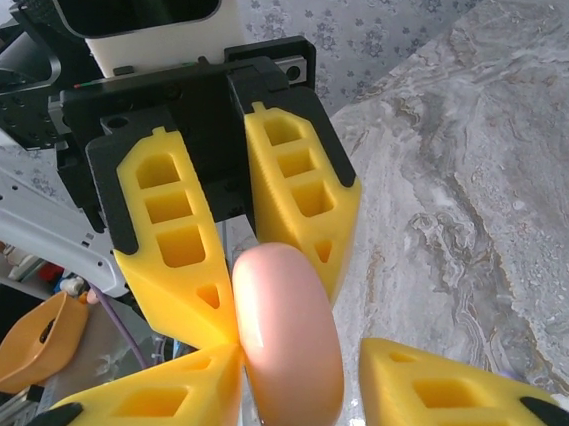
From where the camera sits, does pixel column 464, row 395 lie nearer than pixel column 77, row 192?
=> yes
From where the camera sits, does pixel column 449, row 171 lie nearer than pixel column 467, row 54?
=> yes
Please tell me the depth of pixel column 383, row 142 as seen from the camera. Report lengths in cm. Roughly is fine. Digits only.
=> 55
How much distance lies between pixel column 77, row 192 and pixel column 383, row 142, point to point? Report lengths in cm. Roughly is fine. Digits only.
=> 46
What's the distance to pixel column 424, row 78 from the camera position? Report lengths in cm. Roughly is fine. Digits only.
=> 57
